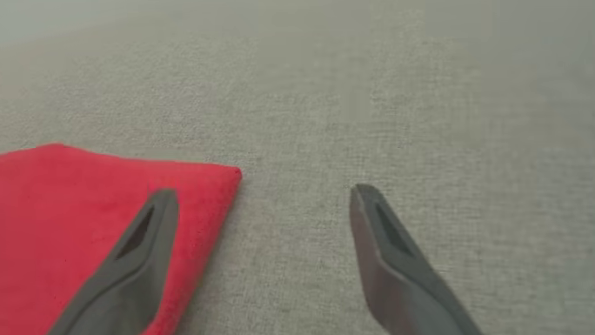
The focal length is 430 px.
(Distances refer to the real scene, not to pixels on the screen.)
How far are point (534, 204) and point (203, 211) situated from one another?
0.408ft

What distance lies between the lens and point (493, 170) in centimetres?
17.4

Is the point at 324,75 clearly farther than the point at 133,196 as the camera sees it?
Yes

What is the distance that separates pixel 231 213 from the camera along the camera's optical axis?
0.612 ft

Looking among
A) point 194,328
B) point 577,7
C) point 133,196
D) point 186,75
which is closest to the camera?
point 194,328

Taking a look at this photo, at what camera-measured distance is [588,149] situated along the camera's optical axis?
0.171m

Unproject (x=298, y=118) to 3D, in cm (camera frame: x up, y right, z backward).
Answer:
(2.5, 0.0, -22.1)

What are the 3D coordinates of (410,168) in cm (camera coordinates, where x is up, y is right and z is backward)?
(0.0, 4.6, -18.3)

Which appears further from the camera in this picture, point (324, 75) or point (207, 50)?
point (207, 50)

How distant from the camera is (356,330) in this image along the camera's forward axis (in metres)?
0.144

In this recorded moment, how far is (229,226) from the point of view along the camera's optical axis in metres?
0.182

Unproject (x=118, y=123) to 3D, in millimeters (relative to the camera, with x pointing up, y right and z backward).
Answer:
(29, -116, -269)

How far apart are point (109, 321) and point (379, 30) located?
0.240 m

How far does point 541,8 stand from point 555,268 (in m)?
0.168

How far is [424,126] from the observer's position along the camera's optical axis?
0.198 m

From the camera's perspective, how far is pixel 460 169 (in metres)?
0.177

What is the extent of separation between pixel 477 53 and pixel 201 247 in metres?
0.169

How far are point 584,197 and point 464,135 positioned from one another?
4.9cm

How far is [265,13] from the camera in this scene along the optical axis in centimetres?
34.1

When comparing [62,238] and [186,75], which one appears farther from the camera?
[186,75]

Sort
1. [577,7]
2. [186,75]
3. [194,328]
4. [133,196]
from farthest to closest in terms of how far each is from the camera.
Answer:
[186,75] → [577,7] → [133,196] → [194,328]

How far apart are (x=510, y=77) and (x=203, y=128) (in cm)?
15.6

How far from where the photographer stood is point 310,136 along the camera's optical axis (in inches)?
8.25
